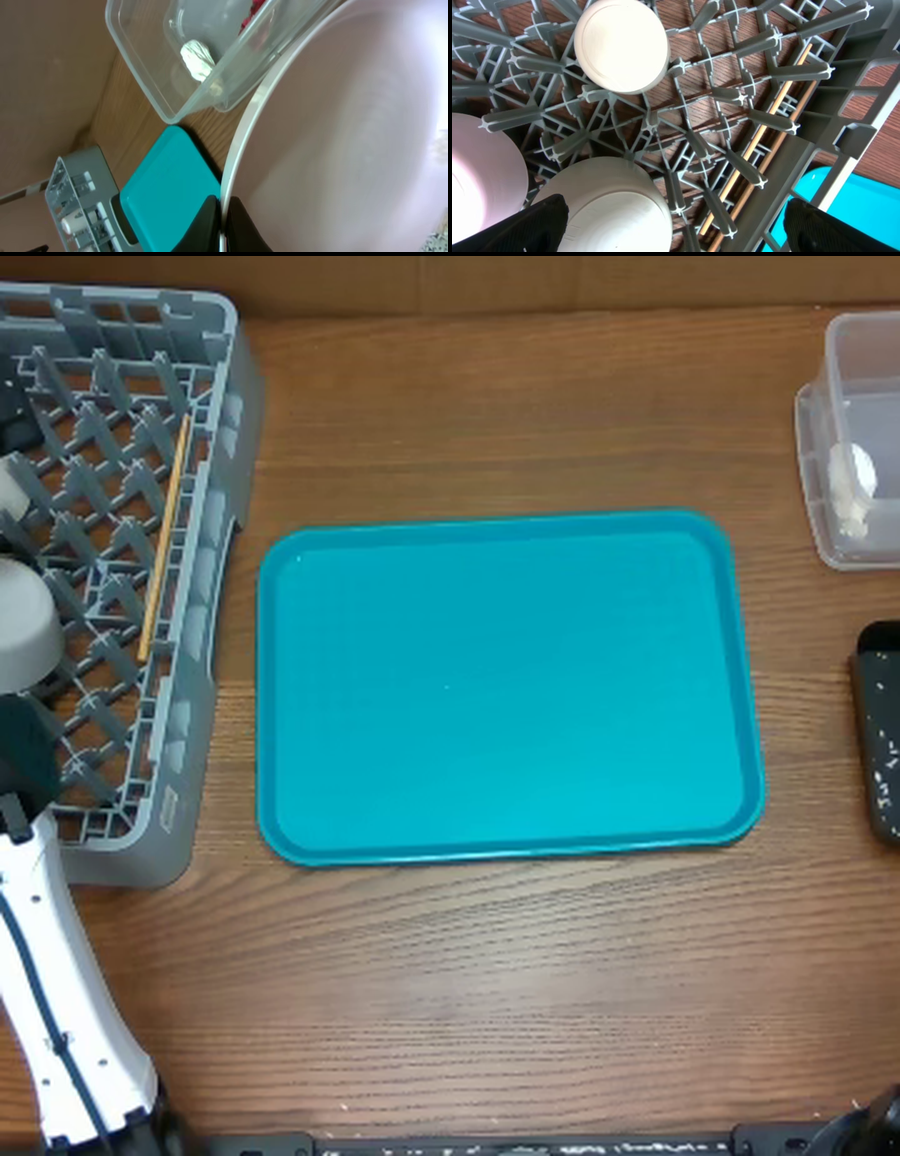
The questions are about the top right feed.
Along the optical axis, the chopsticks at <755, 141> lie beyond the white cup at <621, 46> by 12 centimetres.
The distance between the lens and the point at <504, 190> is 19 centimetres.
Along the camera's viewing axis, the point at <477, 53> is 23 centimetres out.
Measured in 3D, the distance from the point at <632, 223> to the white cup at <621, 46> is 12 centimetres.
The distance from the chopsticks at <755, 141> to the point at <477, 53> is 30 centimetres.
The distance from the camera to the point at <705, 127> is 27 centimetres.
